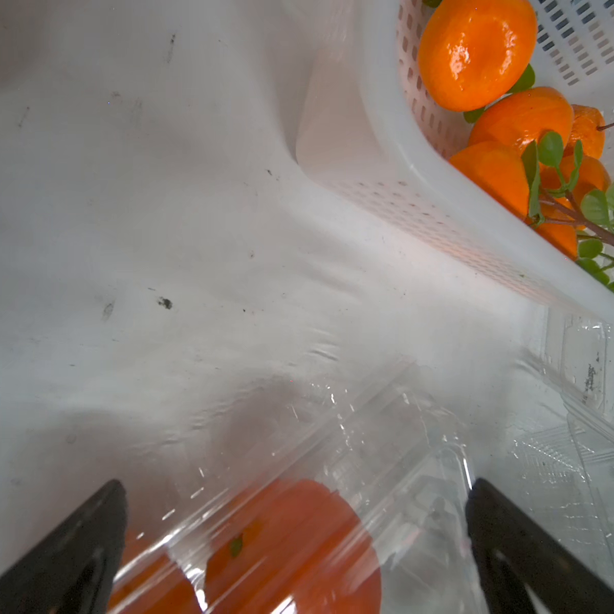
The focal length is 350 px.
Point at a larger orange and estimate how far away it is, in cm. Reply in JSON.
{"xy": [479, 35], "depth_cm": 19.4}
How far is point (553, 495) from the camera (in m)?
0.376
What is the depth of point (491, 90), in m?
0.210
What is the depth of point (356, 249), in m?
0.222
